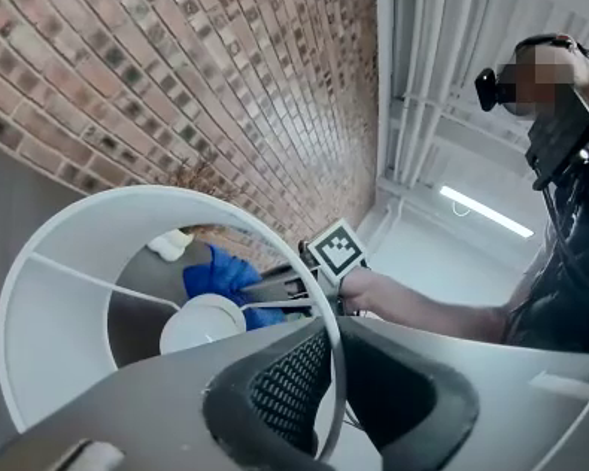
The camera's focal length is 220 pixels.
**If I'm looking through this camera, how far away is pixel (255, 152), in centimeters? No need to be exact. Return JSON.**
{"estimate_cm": 99}

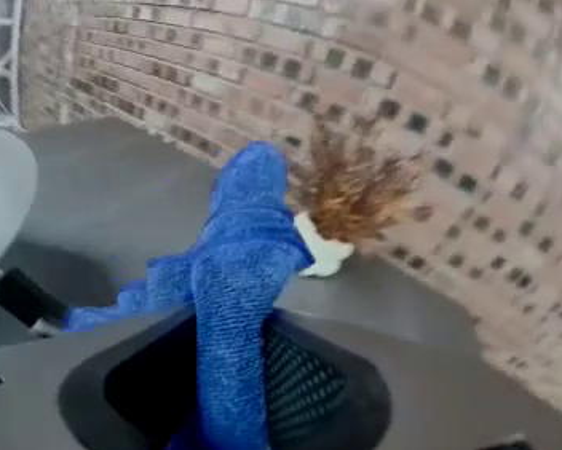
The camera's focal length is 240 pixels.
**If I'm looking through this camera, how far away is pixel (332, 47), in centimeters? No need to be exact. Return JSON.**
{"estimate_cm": 50}

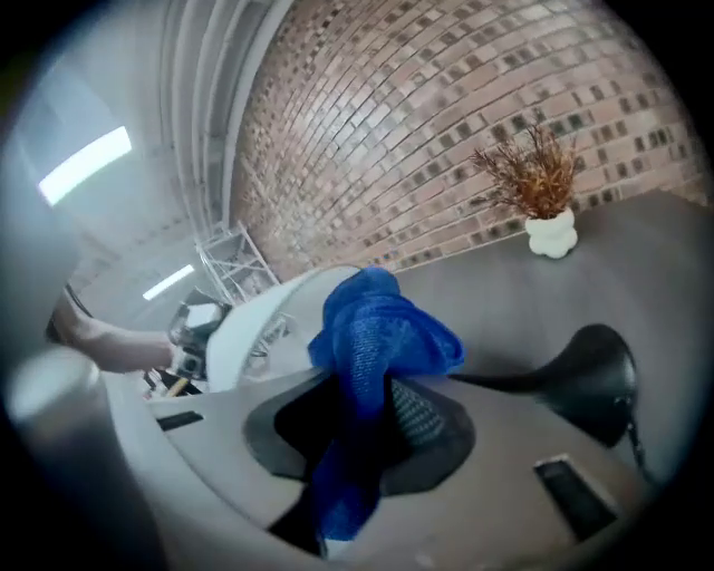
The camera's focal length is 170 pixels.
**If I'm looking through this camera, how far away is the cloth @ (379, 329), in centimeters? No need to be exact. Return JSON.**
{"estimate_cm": 10}

